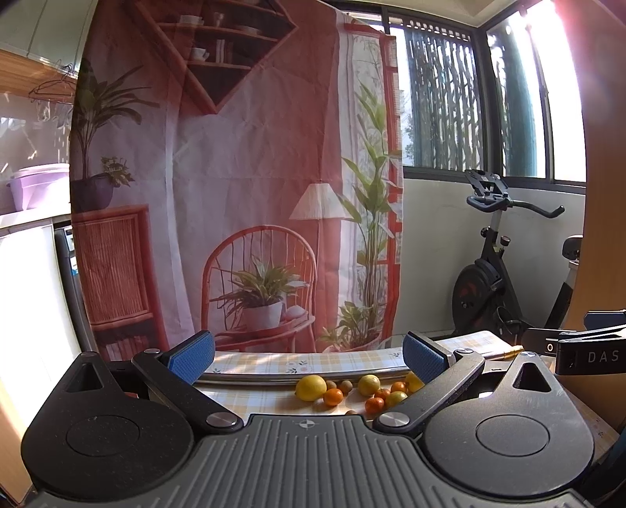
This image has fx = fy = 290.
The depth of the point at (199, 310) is 79 centimetres.
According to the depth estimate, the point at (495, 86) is 143 centimetres from the camera.
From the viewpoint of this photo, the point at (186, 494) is 4 centimetres away.
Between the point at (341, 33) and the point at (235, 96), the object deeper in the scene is the point at (341, 33).
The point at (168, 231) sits 69 centimetres from the camera.
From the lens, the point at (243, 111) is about 74 centimetres away.
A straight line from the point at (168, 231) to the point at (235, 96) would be 42 centimetres long.
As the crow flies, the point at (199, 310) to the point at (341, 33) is 112 centimetres.
